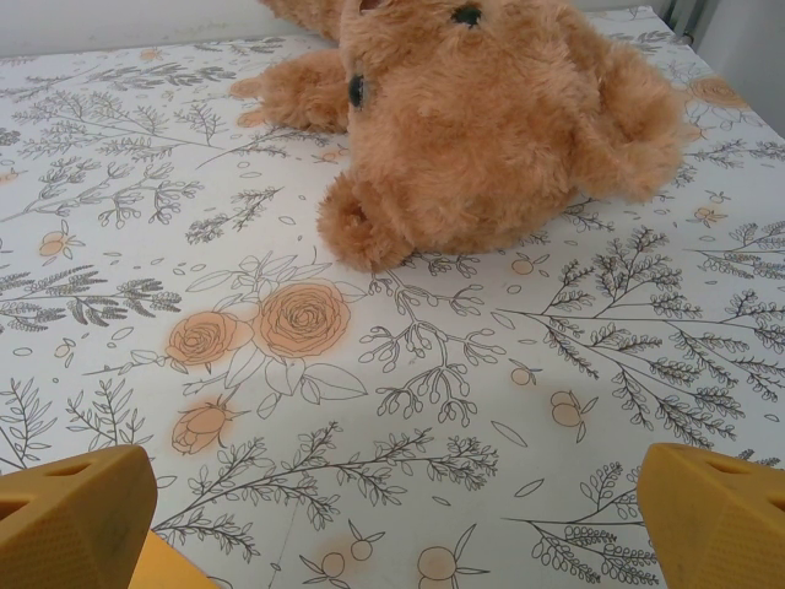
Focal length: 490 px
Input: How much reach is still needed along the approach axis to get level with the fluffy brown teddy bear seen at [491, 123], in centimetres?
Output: 10.2
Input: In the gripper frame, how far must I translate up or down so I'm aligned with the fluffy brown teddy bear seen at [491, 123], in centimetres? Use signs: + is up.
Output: 5.2
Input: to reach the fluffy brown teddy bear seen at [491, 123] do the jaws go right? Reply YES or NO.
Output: YES
